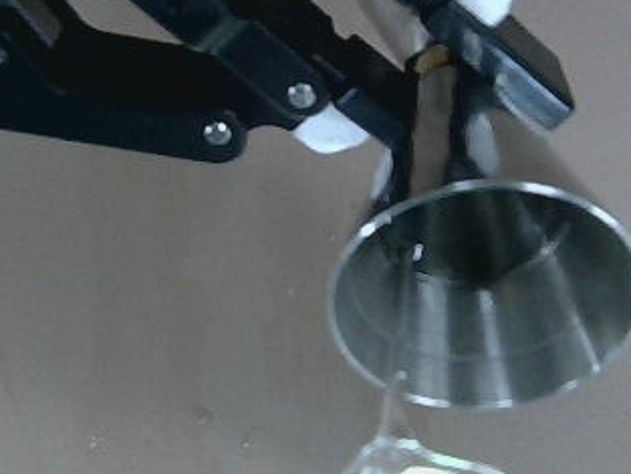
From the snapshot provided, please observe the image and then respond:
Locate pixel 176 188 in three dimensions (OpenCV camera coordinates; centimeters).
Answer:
(-6.5, -2.3, 43.7)

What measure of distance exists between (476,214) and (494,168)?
0.029 meters

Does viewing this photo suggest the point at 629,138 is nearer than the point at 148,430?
Yes

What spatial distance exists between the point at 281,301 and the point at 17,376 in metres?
0.162

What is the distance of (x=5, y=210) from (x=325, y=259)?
0.519 feet

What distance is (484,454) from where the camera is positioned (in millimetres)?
500

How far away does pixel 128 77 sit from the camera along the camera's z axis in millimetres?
186

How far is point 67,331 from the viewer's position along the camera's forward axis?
1.629 ft

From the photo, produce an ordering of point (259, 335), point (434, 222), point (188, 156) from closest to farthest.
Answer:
point (434, 222)
point (188, 156)
point (259, 335)

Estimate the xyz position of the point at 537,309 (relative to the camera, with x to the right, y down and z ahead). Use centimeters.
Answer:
(3.8, 1.2, 15.9)

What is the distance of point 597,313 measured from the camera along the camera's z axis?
15.0cm

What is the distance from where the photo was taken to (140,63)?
0.621ft

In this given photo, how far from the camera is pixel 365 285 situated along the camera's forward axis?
0.501ft

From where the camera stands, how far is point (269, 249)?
0.448 meters

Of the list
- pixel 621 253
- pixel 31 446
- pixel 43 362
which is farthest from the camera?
pixel 31 446

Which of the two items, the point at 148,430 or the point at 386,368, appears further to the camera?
the point at 148,430

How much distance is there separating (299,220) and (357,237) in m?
0.300

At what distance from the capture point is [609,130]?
386mm

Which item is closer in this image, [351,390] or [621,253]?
[621,253]

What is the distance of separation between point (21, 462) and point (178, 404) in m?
0.114

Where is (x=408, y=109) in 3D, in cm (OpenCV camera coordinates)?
(1.8, -2.4, 17.7)

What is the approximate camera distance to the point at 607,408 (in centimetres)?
47.0

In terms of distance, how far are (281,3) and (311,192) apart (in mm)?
251
